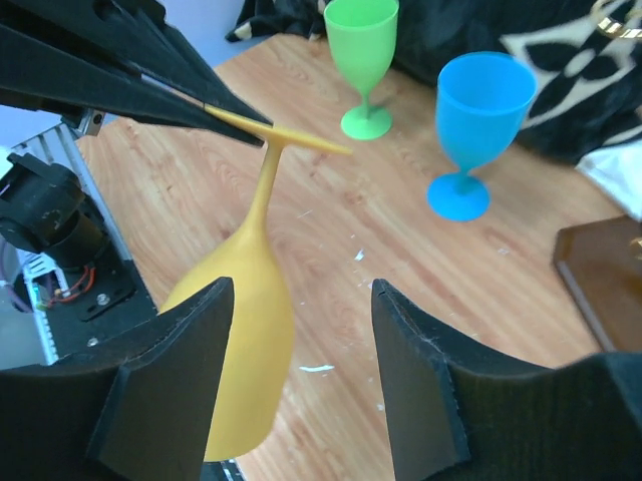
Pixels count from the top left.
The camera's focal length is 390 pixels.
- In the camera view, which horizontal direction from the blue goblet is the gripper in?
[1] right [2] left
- 2
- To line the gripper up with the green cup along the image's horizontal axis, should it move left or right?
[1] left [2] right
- 2
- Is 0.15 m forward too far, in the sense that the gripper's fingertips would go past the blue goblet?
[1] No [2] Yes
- 1
